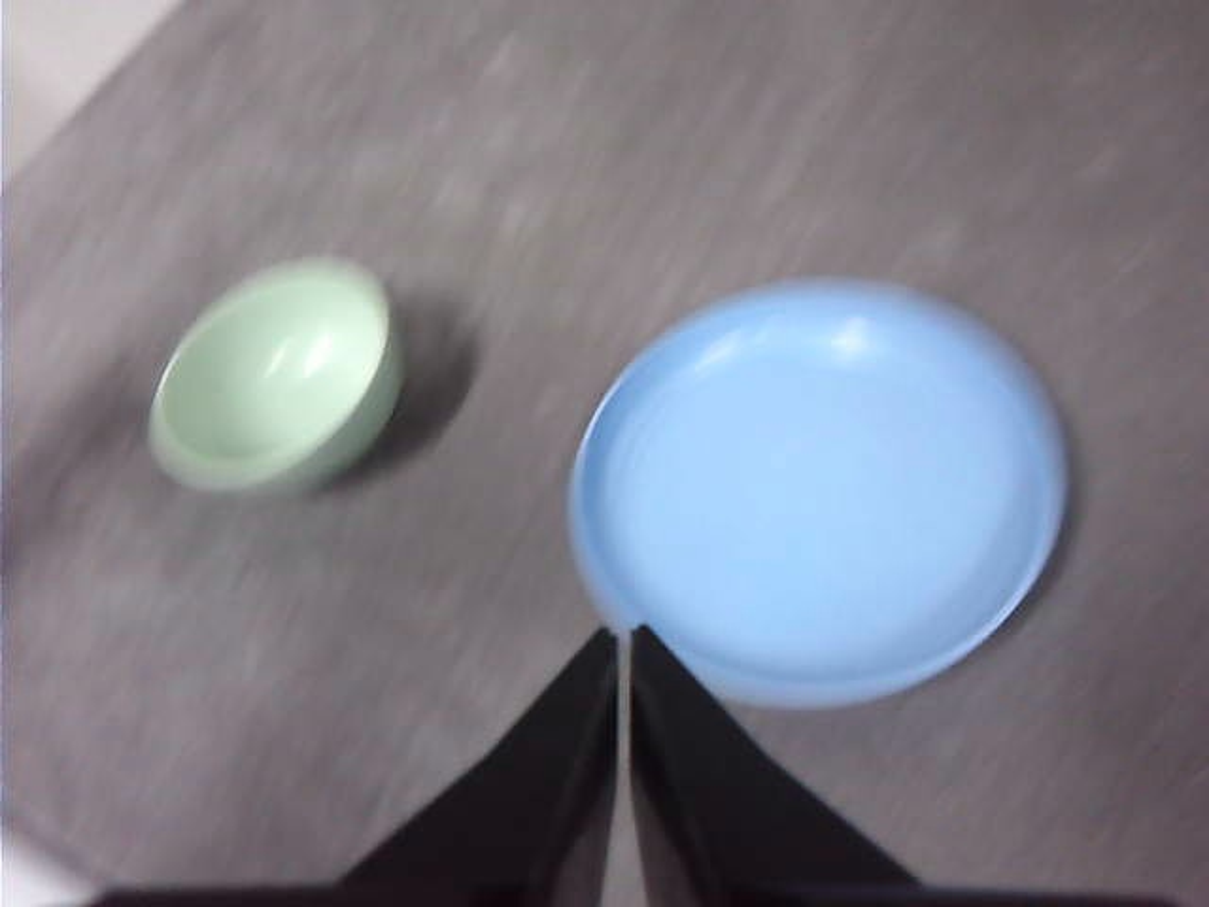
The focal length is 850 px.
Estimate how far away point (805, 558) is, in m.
0.365
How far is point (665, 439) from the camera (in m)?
0.413
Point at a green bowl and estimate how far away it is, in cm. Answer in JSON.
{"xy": [278, 386], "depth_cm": 50.0}
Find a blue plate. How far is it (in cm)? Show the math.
Location: (820, 477)
Opposite edges: (627, 368), (1009, 609)
Span in the image = sqrt((1009 - 627)**2 + (609 - 368)**2) = 452 px
Physical span ~ 19.9 cm
Distance from the camera = focal length * physical span / span in the image = 850 * 19.9 / 452 = 37.4 cm
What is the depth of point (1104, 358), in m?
0.378
